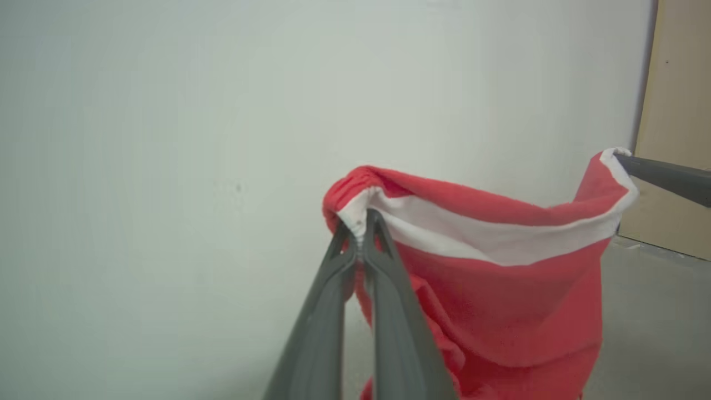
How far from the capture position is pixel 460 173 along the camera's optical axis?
62.6 centimetres

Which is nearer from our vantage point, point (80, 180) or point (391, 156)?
point (80, 180)

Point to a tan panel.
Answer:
(675, 110)

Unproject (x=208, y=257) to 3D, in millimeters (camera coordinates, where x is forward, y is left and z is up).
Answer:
(405, 226, -71)

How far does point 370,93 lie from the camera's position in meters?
0.477

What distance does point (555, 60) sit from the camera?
706 millimetres

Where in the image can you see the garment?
(499, 289)

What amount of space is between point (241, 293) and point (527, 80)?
0.819m

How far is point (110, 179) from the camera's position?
1.084 ft

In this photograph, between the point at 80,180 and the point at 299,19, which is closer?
the point at 80,180

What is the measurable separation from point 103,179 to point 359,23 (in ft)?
1.454

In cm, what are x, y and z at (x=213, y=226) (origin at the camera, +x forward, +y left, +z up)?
(40.0, 21.6, -2.3)

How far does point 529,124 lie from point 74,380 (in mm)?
1052

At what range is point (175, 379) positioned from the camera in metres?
0.414

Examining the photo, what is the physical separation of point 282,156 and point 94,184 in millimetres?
244

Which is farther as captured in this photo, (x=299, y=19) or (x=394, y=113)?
(x=394, y=113)

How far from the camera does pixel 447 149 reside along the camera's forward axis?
59.2cm

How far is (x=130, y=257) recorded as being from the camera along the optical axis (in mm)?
356

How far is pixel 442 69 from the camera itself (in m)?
0.538
